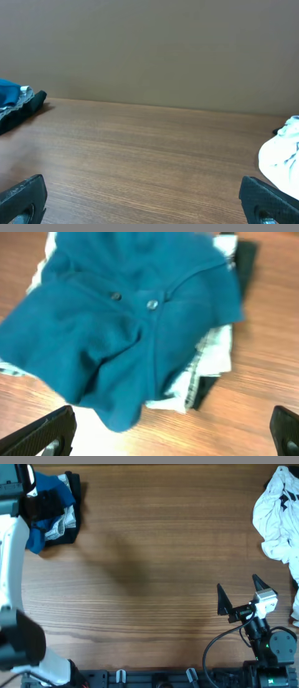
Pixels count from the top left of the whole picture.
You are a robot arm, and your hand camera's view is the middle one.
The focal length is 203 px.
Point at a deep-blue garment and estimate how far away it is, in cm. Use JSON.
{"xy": [118, 325], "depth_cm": 20.9}
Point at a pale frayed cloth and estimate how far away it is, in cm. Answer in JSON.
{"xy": [215, 353], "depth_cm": 24.7}
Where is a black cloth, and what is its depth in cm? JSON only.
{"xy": [245, 257], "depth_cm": 28.0}
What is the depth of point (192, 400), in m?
0.246
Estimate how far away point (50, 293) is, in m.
0.219
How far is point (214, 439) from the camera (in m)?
0.290
